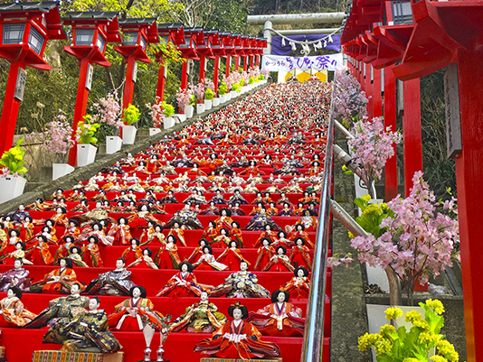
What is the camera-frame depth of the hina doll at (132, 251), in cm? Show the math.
Edge pixels: (121, 257), (139, 245)
Physical size across the line of sight ≈ 23.0 cm
Size in pixels = √((139 - 121)² + (257 - 245)²) = 22 px
Focal length ≈ 470 px
Depth = focal length · physical size / size in pixels = 470 · 23.0 / 22 = 491.4 cm
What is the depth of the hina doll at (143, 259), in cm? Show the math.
Edge pixels: (126, 266), (157, 266)
Physical size across the line of sight ≈ 31.4 cm
Size in pixels = 157 - 126 = 31 px
Depth = focal length · physical size / size in pixels = 470 · 31.4 / 31 = 476.1 cm
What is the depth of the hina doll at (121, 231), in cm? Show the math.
Edge pixels: (121, 217), (120, 245)
Physical size across the line of sight ≈ 33.8 cm
Size in pixels = √((121 - 120)² + (245 - 217)²) = 28 px
Depth = focal length · physical size / size in pixels = 470 · 33.8 / 28 = 567.4 cm
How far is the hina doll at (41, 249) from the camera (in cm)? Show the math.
Edge pixels: (39, 234), (39, 264)
Physical size across the line of sight ≈ 33.1 cm
Size in pixels = 264 - 234 = 30 px
Depth = focal length · physical size / size in pixels = 470 · 33.1 / 30 = 518.6 cm
